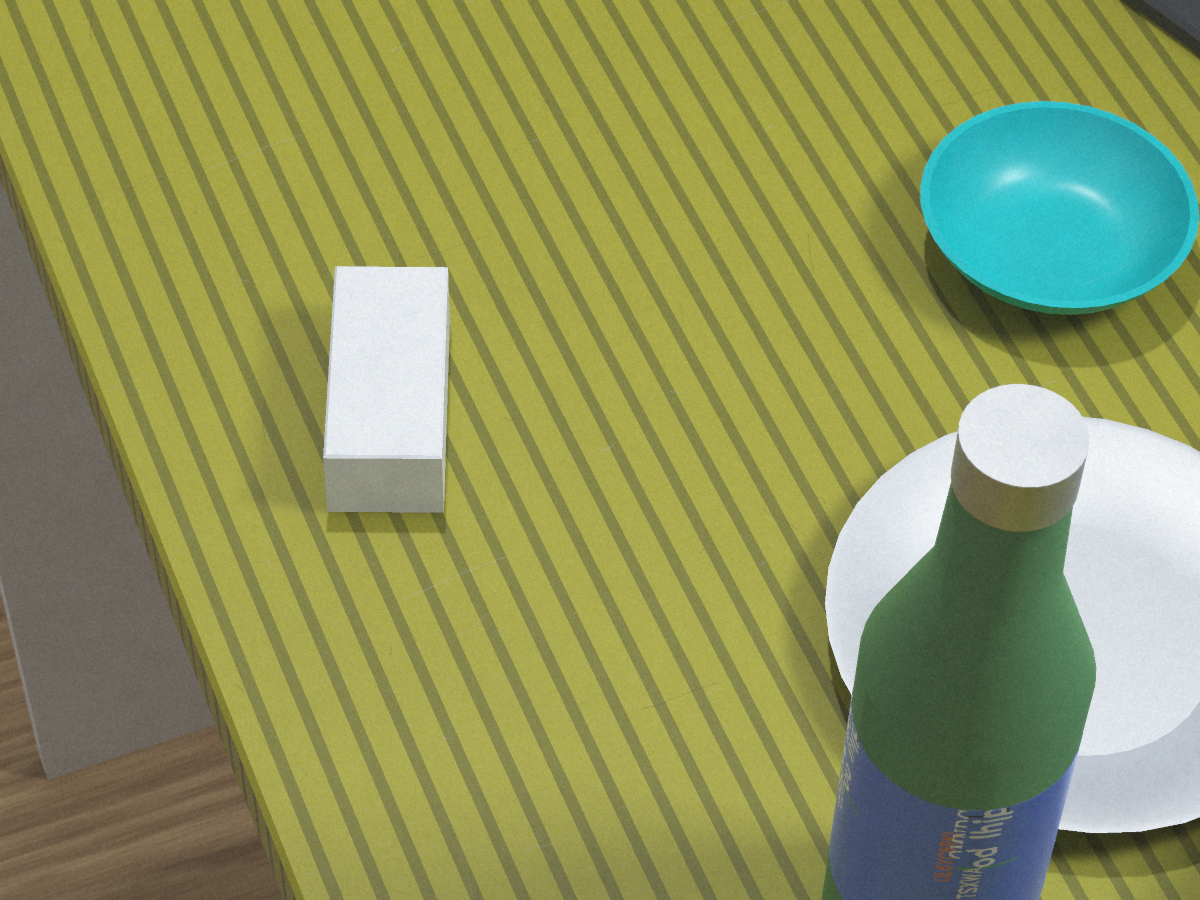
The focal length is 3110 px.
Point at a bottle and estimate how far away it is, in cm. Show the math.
Position in the image: (972, 677)
Opposite edges: (863, 632), (1095, 667)
Span in pixels = √((1095 - 863)² + (667 - 632)²) = 235 px
Real span ≈ 5.8 cm
Depth = focal length · real span / span in pixels = 3110 · 5.8 / 235 = 76.8 cm
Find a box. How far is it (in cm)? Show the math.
Position in the image: (387, 390)
Opposite edges: (327, 387), (447, 391)
Span in pixels = √((447 - 327)² + (391 - 387)²) = 120 px
Real span ≈ 3.8 cm
Depth = focal length · real span / span in pixels = 3110 · 3.8 / 120 = 98.5 cm
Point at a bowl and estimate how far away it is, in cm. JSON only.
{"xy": [1059, 206], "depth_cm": 106.2}
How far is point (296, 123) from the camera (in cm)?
108.5
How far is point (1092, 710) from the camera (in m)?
0.937
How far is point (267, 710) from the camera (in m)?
0.936
